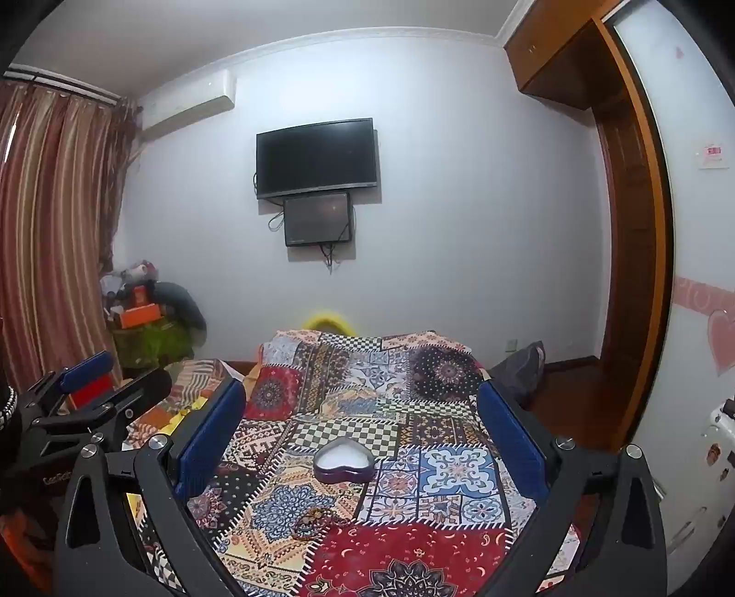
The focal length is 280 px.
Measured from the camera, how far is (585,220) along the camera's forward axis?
1454mm

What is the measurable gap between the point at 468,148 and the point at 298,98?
3.698ft

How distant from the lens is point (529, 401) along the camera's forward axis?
139.2cm

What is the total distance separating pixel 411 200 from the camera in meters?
1.559

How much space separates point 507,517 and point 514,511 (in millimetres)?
16

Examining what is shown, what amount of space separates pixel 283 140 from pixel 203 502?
174.1cm

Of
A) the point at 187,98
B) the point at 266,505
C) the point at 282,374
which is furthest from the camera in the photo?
the point at 187,98

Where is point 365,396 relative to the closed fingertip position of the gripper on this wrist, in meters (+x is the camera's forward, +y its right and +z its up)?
(0.623, 0.019, -0.216)

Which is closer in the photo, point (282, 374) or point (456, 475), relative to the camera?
point (456, 475)

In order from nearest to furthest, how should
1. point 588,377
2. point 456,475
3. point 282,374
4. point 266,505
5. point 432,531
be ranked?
1. point 432,531
2. point 266,505
3. point 456,475
4. point 282,374
5. point 588,377

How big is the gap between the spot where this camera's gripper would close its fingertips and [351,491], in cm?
35.5

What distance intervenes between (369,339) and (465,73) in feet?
5.965

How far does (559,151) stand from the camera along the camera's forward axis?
1374 mm

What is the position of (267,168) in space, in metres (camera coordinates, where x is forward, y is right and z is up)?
(1.503, -0.543, 0.812)

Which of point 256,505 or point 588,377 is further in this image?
point 588,377

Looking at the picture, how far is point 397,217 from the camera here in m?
1.588

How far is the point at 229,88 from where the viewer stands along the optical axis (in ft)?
4.541

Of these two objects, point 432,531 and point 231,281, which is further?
point 231,281

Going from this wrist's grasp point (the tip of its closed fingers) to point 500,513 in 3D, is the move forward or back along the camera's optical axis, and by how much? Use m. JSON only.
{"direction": "forward", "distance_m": 0.151}

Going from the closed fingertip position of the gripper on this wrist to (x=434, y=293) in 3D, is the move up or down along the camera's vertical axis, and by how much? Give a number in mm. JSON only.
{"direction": "up", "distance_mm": 101}

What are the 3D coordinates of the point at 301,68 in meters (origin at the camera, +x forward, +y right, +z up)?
(1.402, -0.388, 1.593)

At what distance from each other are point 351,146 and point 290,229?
60.3 centimetres

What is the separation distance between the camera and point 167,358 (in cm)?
124.9

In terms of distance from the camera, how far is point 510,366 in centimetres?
150.7

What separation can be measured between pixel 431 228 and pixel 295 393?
1.212 meters

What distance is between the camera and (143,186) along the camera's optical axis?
1.635m

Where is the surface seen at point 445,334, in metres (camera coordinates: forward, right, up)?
(1.717, 0.547, -0.189)
